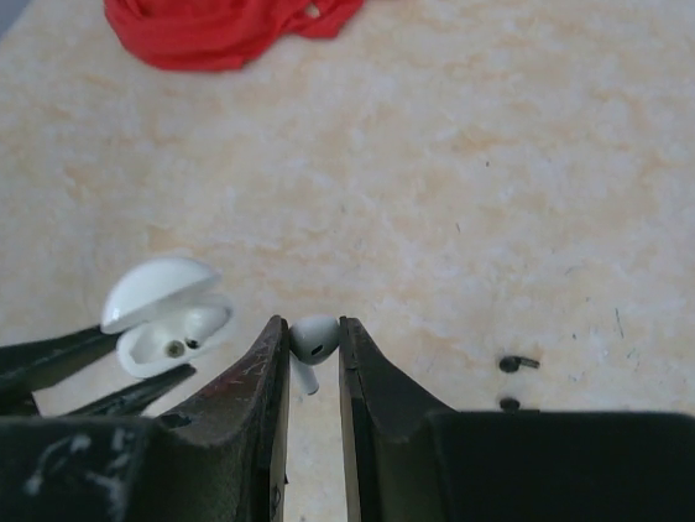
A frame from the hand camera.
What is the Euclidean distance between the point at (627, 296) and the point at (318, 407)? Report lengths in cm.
About 27.4 centimetres apart.
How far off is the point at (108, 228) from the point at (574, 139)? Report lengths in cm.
That's roughly 45.8 centimetres.
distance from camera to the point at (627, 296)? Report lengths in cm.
Depth: 41.0 centimetres.
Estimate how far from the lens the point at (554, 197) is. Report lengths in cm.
It's roughly 44.4 centimetres from the lens.
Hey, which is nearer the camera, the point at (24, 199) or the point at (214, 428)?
Closer: the point at (214, 428)
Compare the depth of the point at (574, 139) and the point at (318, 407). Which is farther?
The point at (574, 139), I'd say.
